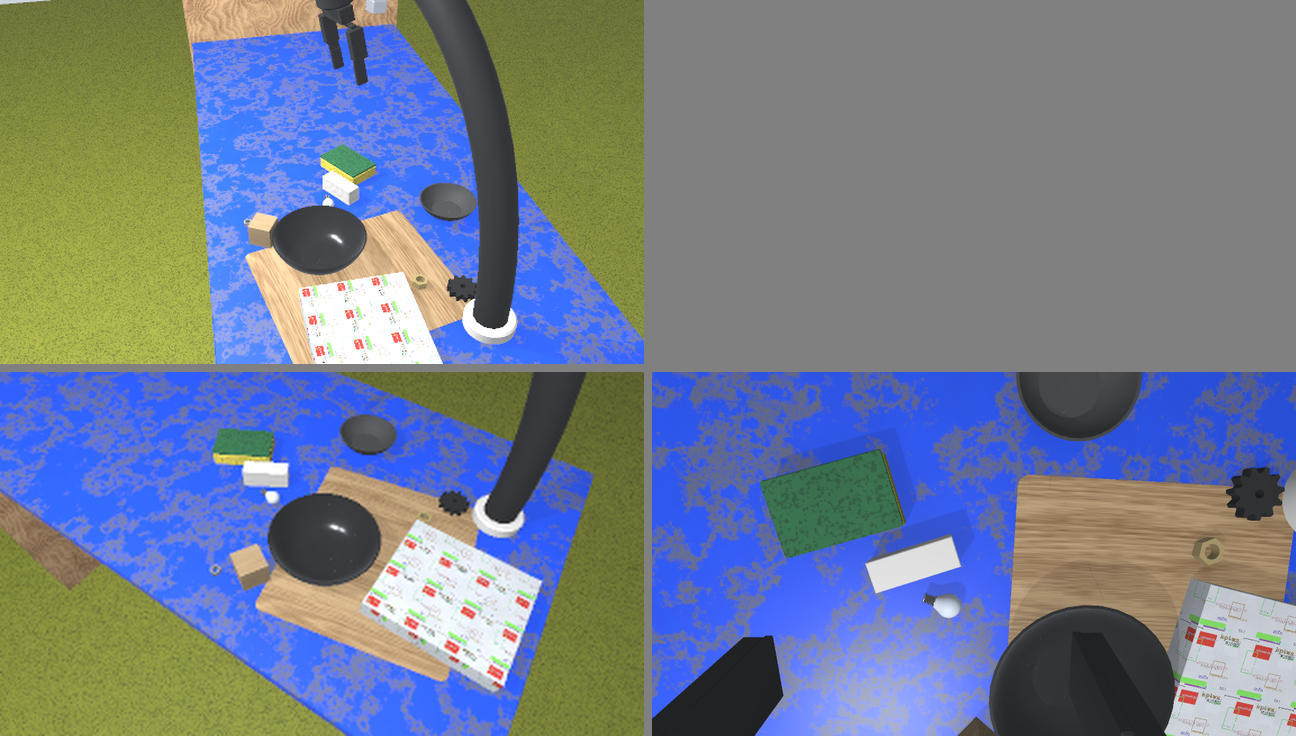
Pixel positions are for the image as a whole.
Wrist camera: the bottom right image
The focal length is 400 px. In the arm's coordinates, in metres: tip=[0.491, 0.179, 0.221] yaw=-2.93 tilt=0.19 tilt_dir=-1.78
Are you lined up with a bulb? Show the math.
Bulb: at (944, 604)
Where the gripper would land: (937, 555)
Offset right in the image ≈ 0.004 m
Offset up in the image ≈ -0.051 m
Image right, in the arm's axes = (cos(yaw), sin(yaw)) = (cos(-2.93), sin(-2.93)) = (-0.978, -0.210)
Image up, in the arm's axes = (-sin(yaw), cos(yaw)) = (0.210, -0.978)
Move = offset right · image right + offset up · image up = 0.004 · (-0.978, -0.210) + (-0.051) · (0.210, -0.978) = (-0.015, 0.049) m
Target = tip + move = (0.491, 0.179) + (-0.015, 0.049) = (0.476, 0.228) m
Length of the move = √((-0.015)² + 0.049²) = 0.051 m
Lined up (within 0.02 m)? 0.051 ≥ 0.02, so no
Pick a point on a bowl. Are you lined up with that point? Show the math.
Bowl: at (1045, 668)
Where the gripper would land: (937, 555)
Offset right in the image ≈ 0.112 m
Offset up in the image ≈ -0.130 m
Image right, in the arm's axes = (cos(yaw), sin(yaw)) = (cos(-2.93), sin(-2.93)) = (-0.978, -0.210)
Image up, in the arm's axes = (-sin(yaw), cos(yaw)) = (0.210, -0.978)
Move = offset right · image right + offset up · image up = 0.112 · (-0.978, -0.210) + (-0.130) · (0.210, -0.978) = (-0.137, 0.104) m
Target = tip + move = (0.491, 0.179) + (-0.137, 0.104) = (0.354, 0.283) m
Length of the move = √((-0.137)² + 0.104²) = 0.172 m
Lined up (within 0.02 m)? 0.172 ≥ 0.02, so no
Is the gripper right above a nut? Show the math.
Nut: at (1214, 553)
Where the gripper would land: (937, 555)
Offset right in the image ≈ 0.295 m
Offset up in the image ≈ -0.010 m
Image right, in the arm's axes = (cos(yaw), sin(yaw)) = (cos(-2.93), sin(-2.93)) = (-0.978, -0.210)
Image up, in the arm's axes = (-sin(yaw), cos(yaw)) = (0.210, -0.978)
Move = offset right · image right + offset up · image up = 0.295 · (-0.978, -0.210) + (-0.010) · (0.210, -0.978) = (-0.291, -0.052) m
Target = tip + move = (0.491, 0.179) + (-0.291, -0.052) = (0.200, 0.127) m
Length of the move = √((-0.291)² + (-0.052)²) = 0.296 m
Lined up (within 0.02 m)? 0.296 ≥ 0.02, so no
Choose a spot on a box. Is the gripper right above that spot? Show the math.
Box: at (1233, 664)
Where the gripper would land: (937, 555)
Offset right in the image ≈ 0.302 m
Offset up in the image ≈ -0.122 m
Image right, in the arm's axes = (cos(yaw), sin(yaw)) = (cos(-2.93), sin(-2.93)) = (-0.978, -0.210)
Image up, in the arm's axes = (-sin(yaw), cos(yaw)) = (0.210, -0.978)
Move = offset right · image right + offset up · image up = 0.302 · (-0.978, -0.210) + (-0.122) · (0.210, -0.978) = (-0.321, 0.056) m
Target = tip + move = (0.491, 0.179) + (-0.321, 0.056) = (0.170, 0.235) m
Length of the move = √((-0.321)² + 0.056²) = 0.326 m
Lined up (within 0.02 m)? 0.326 ≥ 0.02, so no
